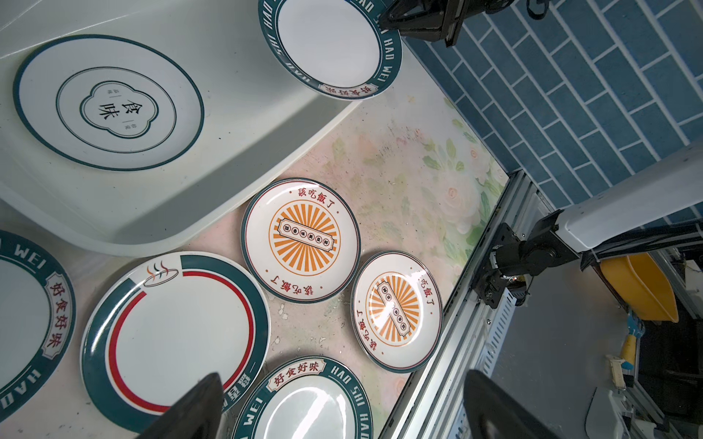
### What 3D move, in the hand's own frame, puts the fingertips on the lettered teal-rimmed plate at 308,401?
left by 4.1 cm, down by 23.8 cm, forward by 14.2 cm

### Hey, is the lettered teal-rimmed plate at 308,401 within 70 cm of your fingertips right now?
yes

